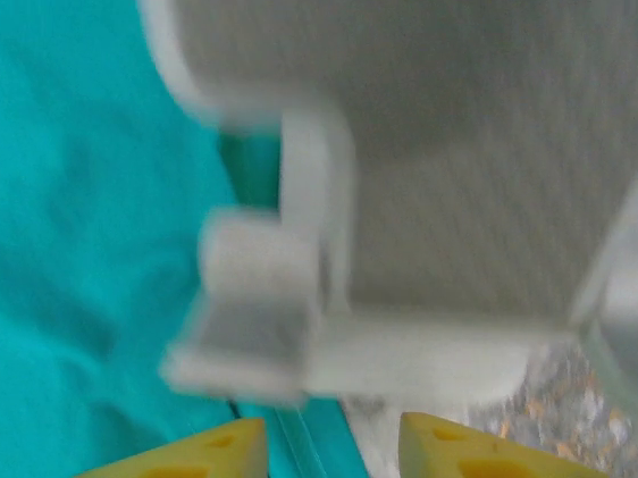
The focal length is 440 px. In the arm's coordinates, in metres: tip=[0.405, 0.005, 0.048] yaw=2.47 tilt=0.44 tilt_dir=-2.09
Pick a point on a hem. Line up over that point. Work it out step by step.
Hem: pixel (307, 475)
Going straight down, the gripper lands at: (341, 396)
Error right in the image ≈ -0.010 m
Error up in the image ≈ -0.022 m
Image right, in the arm's axes = (cos(yaw), sin(yaw)) = (cos(2.47), sin(2.47)) = (-0.783, 0.622)
Image up, in the arm's axes = (-sin(yaw), cos(yaw)) = (-0.622, -0.783)
Move = error right × image right + error up × image up = -0.010 × (-0.783, 0.622) + (-0.022) × (-0.622, -0.783) = (0.022, 0.011) m
Goal = tip + move = (0.405, 0.005) + (0.022, 0.011) = (0.427, 0.016) m
Distance to move = √(0.022² + 0.011²) = 0.025 m
Lined up already (within 0.02 m)? 0.025 ≥ 0.02, so no
